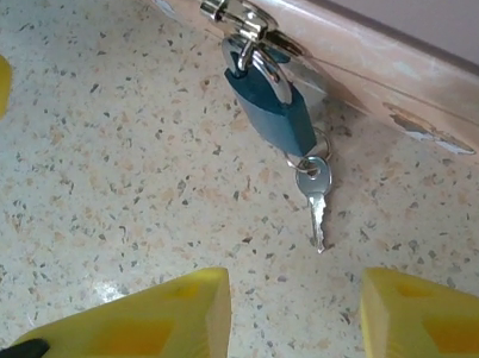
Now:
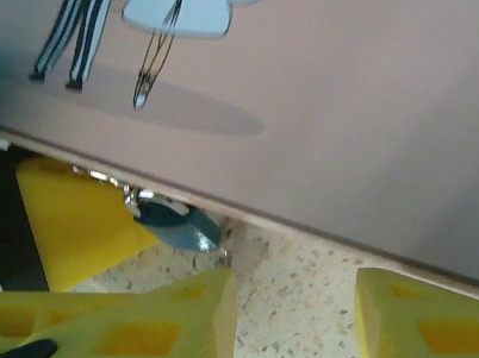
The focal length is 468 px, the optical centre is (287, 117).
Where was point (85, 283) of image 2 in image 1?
[158, 143]
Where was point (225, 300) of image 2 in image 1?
on the gripper
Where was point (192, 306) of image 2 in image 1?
on the gripper
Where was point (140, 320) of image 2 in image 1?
on the gripper
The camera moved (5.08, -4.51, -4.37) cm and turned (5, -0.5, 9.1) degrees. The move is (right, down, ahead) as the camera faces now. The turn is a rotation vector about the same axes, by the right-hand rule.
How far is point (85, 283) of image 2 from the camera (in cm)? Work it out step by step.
Match in image 1: (158, 143)
Lens distortion: small
With the camera's turn undone = (158, 143) rotated by (-5, 0.5, -9.1) degrees = (170, 204)
Shift in x = 170 - 85 = 85 px
Pixels from centre = 170 - 287 = -117 px
Depth = (focal length * move right - pixels from centre * move ahead) / shift = (468 * 5.08 - (-117) * (-4.37)) / 85 = (2377.44 - 511.29) / 85 = 1866.15 / 85 = 22.0 cm
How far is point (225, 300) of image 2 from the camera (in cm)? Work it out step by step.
Match in image 1: it moves with the camera, so can't triangulate
Estimated depth: about 8.4 cm
